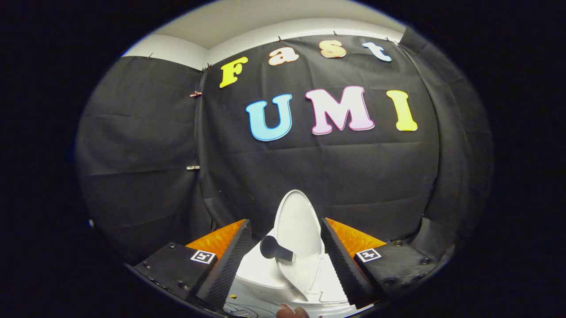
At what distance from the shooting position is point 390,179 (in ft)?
2.107

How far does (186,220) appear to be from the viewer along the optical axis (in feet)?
2.809

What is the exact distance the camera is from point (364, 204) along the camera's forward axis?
694 mm

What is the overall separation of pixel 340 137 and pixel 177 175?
1.127 m

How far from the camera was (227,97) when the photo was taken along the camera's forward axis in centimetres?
92.8

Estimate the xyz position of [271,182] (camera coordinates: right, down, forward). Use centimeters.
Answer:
(-9.0, 11.7, 84.2)

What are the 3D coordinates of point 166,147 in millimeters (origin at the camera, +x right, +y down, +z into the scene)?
(-871, -146, 778)

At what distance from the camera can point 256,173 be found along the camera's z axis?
34.07 inches

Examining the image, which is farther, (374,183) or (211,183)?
(211,183)

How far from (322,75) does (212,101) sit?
868 millimetres

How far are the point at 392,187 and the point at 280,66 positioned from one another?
115.4 cm

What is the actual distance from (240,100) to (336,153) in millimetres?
756

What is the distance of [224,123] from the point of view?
0.930 metres

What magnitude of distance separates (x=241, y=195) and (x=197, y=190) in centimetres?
41.3

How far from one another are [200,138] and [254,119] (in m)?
0.524

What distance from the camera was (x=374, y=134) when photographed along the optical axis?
65.1cm

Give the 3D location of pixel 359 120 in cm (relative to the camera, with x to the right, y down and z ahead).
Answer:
(38.3, -26.8, 66.7)

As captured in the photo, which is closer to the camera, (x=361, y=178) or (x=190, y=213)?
(x=361, y=178)

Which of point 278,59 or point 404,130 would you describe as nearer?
point 404,130

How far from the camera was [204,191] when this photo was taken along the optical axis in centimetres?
100.9

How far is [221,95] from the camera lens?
947mm
